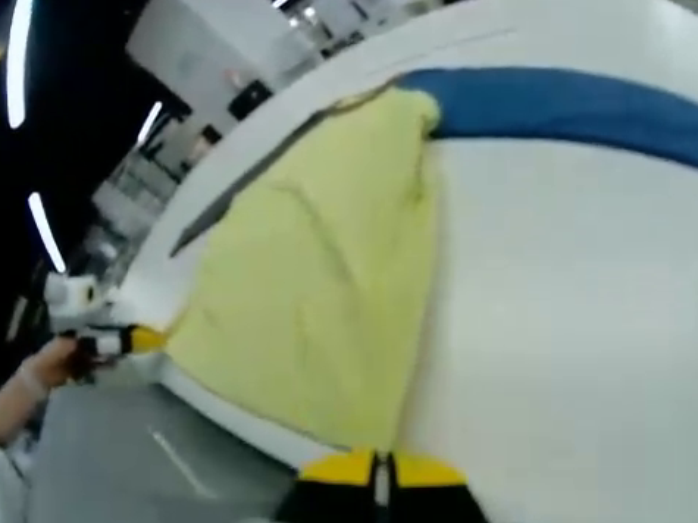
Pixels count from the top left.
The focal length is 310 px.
**Estimate the camera's range to the table at <628, 337>. Use a full sentence.**
The estimated depth of the table at <628, 337> from the camera is 7.9 centimeters.

**Which is the more faraway one, the surface at <259, 454> or the surface at <260, 400>? Use a full sentence.**
Looking at the surface at <259, 454> and the surface at <260, 400>, the one further back is the surface at <260, 400>.

**What's the difference between how far the surface at <393, 91> is and how far the surface at <504, 475> is from the camera? Use a full sentence.**
Compared with the surface at <504, 475>, the surface at <393, 91> is farther from the lens by 27.7 centimeters.

**The surface at <213, 337>: more than 10 centimeters from the lens or not? Yes or no?**
Yes

**I want to know how far the blue sleeve at <597, 112> is from the camera. Use a full sentence.**
The blue sleeve at <597, 112> has a depth from the camera of 14.5 centimeters.

**What is the direct line distance between the surface at <504, 475> and the table at <628, 337>? Use a full sentence.**
Measured point to point, the surface at <504, 475> and the table at <628, 337> are 7.2 centimeters apart.

**Can you estimate how far the blue sleeve at <597, 112> is from the surface at <393, 91>? Use a full sentence.**
From the surface at <393, 91> to the blue sleeve at <597, 112> it is 26.5 centimeters.

**What distance separates the surface at <213, 337> from the surface at <194, 394>? Use a full sentence.**
The straight-line distance between the surface at <213, 337> and the surface at <194, 394> is 5.8 centimeters.

